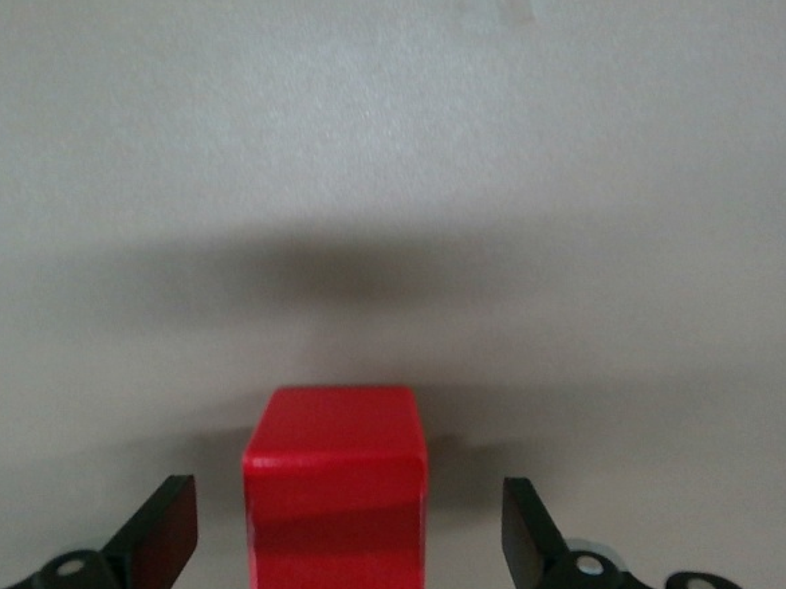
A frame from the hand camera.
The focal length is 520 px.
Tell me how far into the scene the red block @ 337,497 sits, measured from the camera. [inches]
5.5 inches
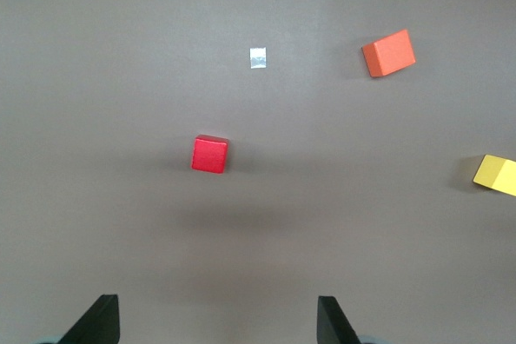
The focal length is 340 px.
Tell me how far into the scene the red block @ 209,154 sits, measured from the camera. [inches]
20.2 inches
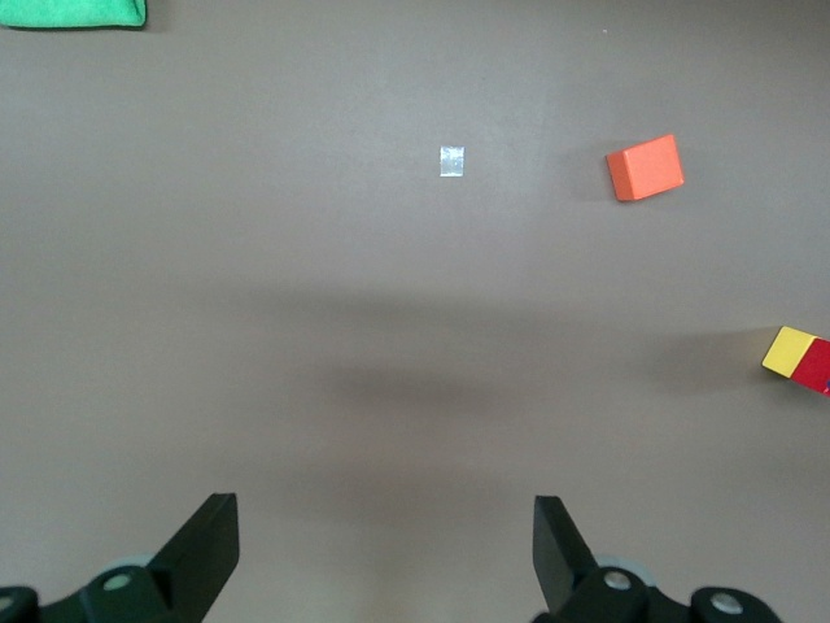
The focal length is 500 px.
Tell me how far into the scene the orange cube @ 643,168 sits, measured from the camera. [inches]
18.9 inches
